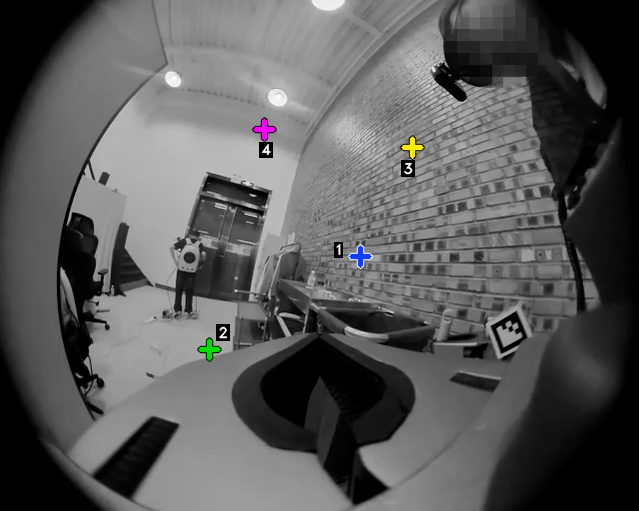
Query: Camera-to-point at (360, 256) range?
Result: 3.8 ft
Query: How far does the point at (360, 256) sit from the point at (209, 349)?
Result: 7.0 ft
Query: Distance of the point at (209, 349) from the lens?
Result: 4.8 ft
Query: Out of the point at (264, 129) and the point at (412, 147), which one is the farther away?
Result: the point at (264, 129)
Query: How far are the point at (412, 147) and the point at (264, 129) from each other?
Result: 17.0 ft
